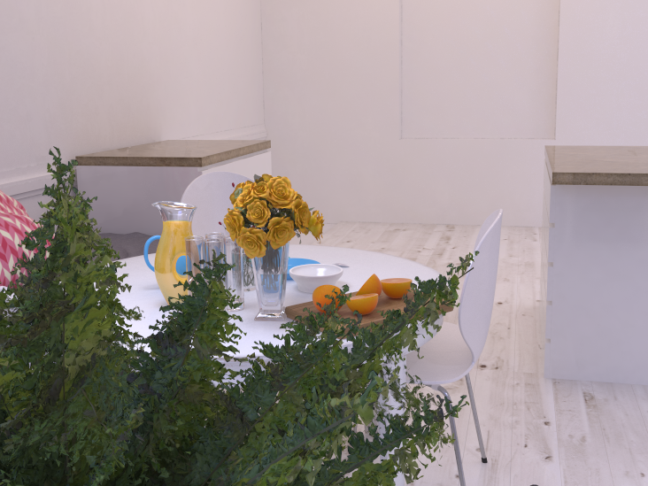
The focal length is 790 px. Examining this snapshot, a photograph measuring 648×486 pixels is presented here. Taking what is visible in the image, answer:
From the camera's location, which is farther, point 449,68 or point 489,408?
point 449,68

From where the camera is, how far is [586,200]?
2970mm

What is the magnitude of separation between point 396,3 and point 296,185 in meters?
1.71

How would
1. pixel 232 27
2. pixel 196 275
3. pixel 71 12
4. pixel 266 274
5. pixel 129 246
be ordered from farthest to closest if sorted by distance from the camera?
pixel 232 27
pixel 71 12
pixel 129 246
pixel 266 274
pixel 196 275

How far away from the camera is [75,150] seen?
387cm

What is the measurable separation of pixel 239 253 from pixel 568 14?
4.81 meters

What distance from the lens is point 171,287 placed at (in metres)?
1.95

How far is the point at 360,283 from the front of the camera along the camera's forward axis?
85.9 inches

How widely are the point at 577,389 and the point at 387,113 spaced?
3755 mm

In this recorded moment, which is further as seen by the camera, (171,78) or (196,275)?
(171,78)

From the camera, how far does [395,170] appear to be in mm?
6462

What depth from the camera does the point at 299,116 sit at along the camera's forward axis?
6.57 m

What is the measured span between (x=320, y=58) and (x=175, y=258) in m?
4.76

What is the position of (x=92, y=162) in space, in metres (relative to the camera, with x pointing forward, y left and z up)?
(3.78, 1.11, 0.39)

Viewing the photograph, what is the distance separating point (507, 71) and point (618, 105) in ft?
2.91

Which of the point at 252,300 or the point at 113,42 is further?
the point at 113,42

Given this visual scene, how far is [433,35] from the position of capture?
6299 millimetres

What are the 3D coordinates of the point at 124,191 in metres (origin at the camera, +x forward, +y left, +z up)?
(3.77, 0.96, 0.25)

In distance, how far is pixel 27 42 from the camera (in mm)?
3462

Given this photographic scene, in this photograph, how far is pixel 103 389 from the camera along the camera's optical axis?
1.27 feet

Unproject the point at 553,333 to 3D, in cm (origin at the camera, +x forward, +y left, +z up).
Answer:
(310, -91, -36)

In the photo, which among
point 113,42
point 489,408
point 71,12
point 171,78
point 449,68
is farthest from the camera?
point 449,68

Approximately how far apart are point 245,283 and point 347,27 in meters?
4.61
